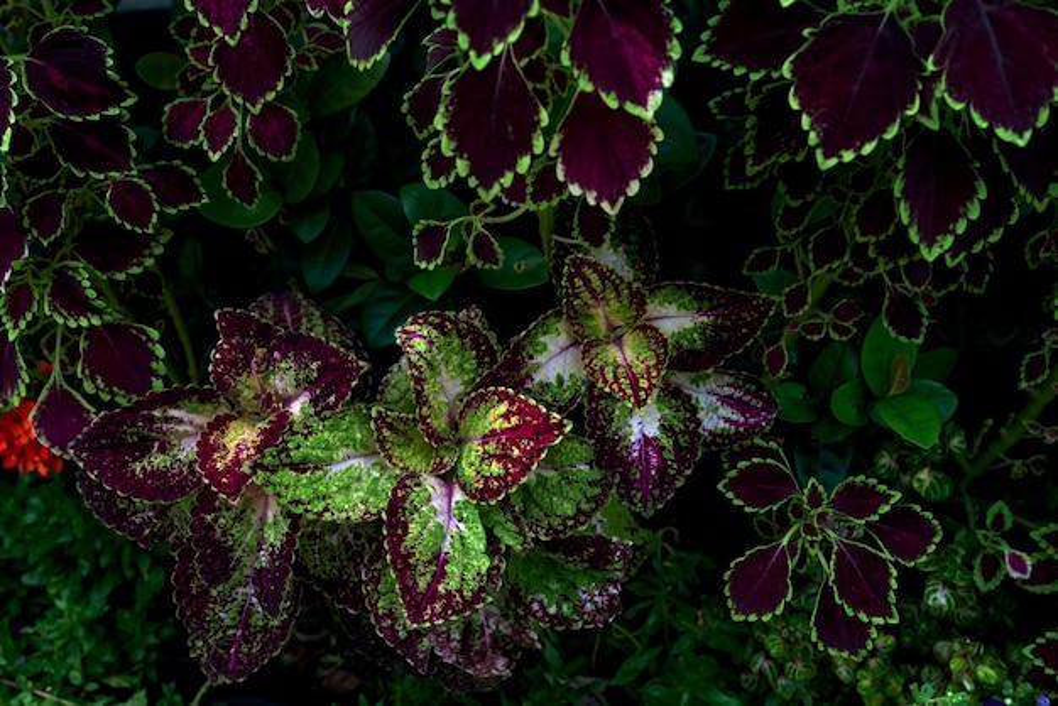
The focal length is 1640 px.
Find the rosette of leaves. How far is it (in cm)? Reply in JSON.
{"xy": [225, 473], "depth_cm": 89.2}
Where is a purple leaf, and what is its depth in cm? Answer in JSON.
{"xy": [149, 445], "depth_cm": 92.7}
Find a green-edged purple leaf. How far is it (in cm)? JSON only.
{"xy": [237, 583], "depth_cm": 93.8}
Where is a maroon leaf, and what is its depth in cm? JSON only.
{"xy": [856, 81], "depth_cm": 76.4}
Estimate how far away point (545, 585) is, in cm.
95.0
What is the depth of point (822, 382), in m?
1.012
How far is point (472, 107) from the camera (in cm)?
79.2
